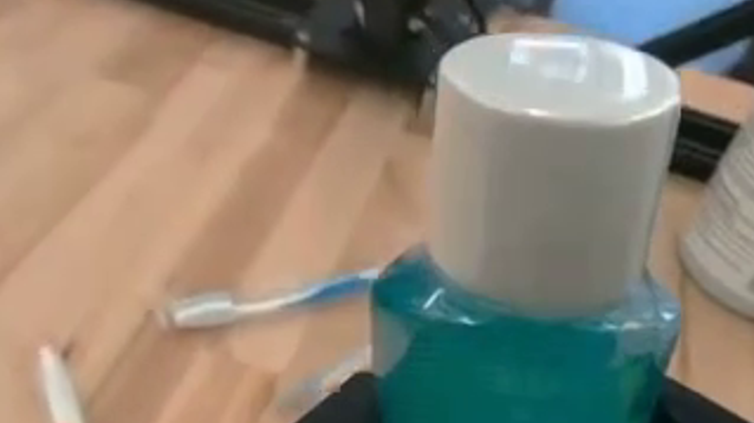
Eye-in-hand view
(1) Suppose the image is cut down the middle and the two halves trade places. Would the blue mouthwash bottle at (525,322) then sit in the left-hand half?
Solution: yes
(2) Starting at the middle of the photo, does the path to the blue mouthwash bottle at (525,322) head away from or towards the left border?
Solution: away from
